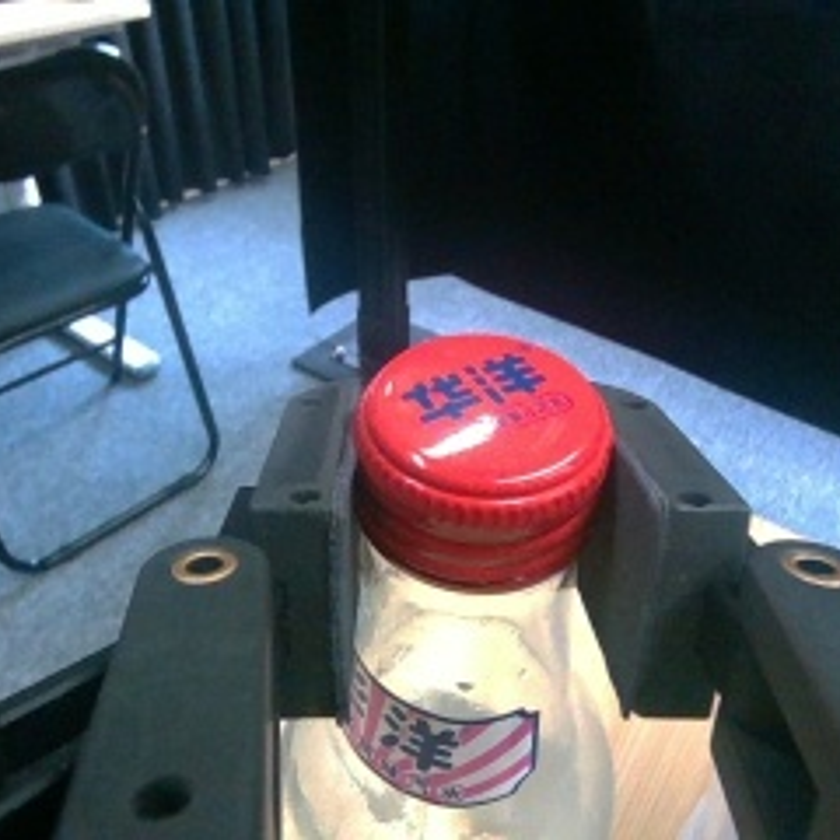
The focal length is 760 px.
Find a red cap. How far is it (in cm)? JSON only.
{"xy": [481, 421], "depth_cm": 8.9}
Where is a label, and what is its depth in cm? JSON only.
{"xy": [453, 761], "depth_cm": 9.6}
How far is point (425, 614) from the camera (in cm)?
9.2
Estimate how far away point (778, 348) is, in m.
1.278
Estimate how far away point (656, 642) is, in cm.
8.1
